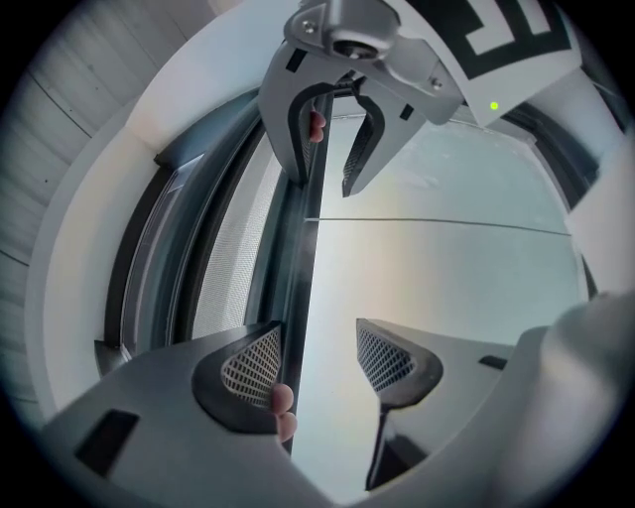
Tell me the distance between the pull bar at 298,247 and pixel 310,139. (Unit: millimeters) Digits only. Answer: 111
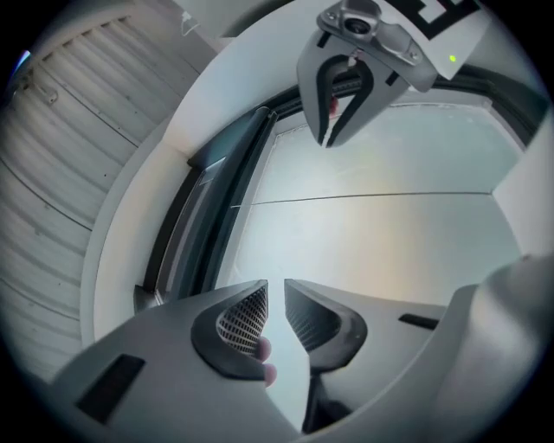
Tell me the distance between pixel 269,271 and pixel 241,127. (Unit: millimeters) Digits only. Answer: 569
